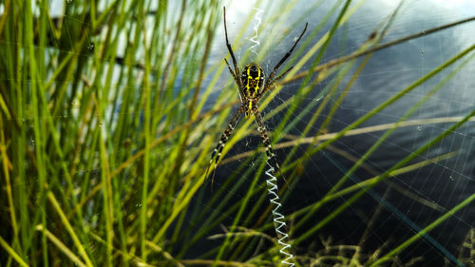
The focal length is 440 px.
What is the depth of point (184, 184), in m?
0.177
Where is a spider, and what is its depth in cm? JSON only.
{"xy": [250, 98], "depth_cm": 15.8}
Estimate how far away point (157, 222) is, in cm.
16.9
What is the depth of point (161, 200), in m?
0.168
